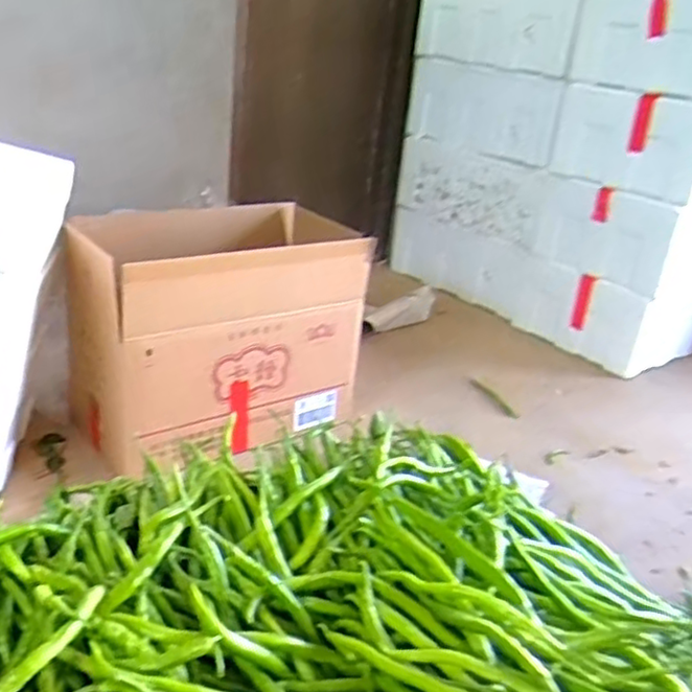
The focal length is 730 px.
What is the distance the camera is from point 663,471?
166.9cm

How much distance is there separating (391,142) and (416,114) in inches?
5.45

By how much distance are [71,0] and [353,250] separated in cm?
87.9

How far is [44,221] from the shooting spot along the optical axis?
119.3 cm

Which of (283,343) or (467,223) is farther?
(467,223)

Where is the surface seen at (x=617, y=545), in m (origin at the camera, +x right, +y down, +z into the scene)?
(0.544, 0.399, 1.463)

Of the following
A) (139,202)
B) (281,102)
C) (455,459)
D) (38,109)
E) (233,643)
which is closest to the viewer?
(233,643)

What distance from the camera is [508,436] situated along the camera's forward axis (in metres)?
1.72

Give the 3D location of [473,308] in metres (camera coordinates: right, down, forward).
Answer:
(0.385, -0.112, 2.212)

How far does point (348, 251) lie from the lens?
55.99 inches

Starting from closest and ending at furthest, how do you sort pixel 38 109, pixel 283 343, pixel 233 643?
pixel 233 643
pixel 283 343
pixel 38 109

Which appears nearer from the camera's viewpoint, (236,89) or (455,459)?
(455,459)

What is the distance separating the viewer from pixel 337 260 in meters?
1.42

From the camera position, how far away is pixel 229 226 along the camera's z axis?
5.139ft

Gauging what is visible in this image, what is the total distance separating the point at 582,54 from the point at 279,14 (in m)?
0.82

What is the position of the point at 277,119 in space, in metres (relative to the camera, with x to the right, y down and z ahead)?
(-0.202, -0.668, 2.154)

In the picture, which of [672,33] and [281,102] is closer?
[672,33]

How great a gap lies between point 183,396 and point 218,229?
407 millimetres

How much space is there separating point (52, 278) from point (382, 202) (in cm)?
122.2

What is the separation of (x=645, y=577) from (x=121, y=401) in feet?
3.42

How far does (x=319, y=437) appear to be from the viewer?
1.03 m

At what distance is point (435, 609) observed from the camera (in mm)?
733

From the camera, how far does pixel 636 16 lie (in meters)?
1.61
